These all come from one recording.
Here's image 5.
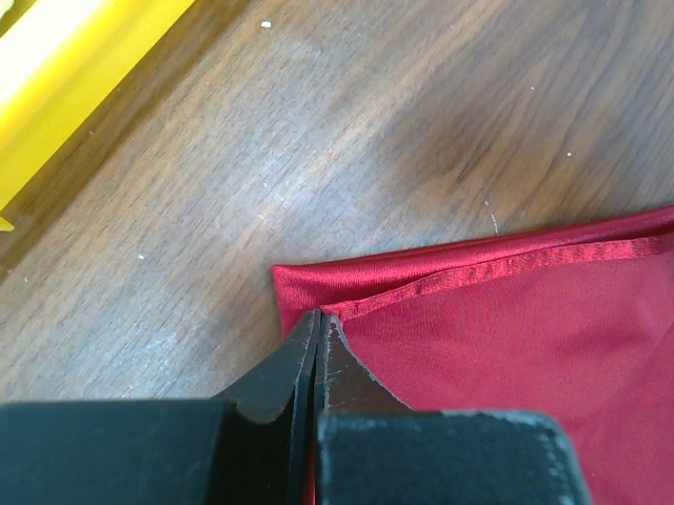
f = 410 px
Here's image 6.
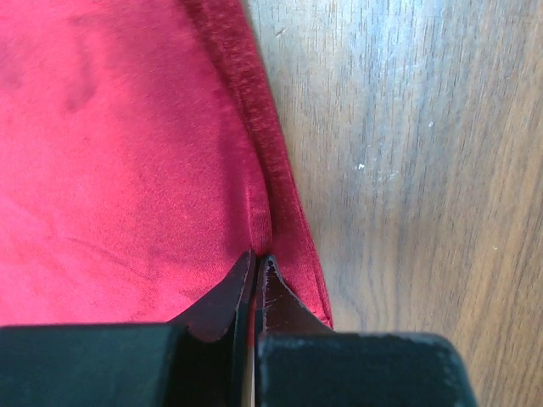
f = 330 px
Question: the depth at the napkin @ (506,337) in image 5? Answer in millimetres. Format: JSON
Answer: {"value_mm": 188}

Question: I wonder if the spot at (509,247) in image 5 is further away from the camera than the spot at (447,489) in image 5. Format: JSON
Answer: {"value": true}

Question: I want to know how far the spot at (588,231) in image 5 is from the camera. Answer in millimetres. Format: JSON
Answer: {"value_mm": 195}

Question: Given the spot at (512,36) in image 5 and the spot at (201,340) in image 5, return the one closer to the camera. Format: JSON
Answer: {"value": "spot at (201,340) in image 5"}

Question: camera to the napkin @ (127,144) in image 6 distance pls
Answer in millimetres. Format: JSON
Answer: {"value_mm": 134}

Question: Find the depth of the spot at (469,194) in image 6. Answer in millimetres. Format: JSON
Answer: {"value_mm": 138}

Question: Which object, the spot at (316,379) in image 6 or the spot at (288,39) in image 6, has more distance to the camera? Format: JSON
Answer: {"value": "spot at (288,39) in image 6"}

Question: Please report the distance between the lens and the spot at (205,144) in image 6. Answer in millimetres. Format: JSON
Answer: {"value_mm": 132}

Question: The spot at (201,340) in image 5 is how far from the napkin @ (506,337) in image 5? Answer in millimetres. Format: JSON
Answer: {"value_mm": 135}

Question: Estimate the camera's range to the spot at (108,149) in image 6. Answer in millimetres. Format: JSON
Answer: {"value_mm": 136}

